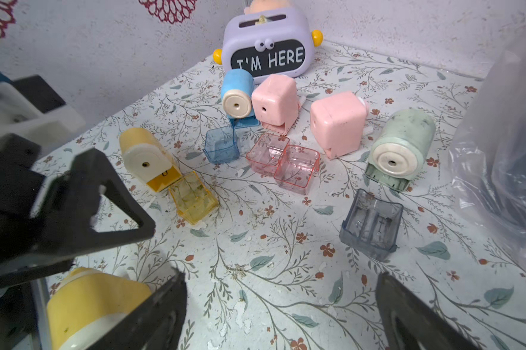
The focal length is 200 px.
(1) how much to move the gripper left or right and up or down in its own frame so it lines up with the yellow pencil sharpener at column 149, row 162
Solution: 19.0 centimetres to the left; 2.3 centimetres down.
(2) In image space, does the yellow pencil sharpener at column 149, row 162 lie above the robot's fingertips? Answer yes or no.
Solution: Yes.
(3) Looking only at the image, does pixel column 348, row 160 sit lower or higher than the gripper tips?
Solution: Higher.
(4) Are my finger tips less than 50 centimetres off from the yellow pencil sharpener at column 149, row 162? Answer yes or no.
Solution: Yes.
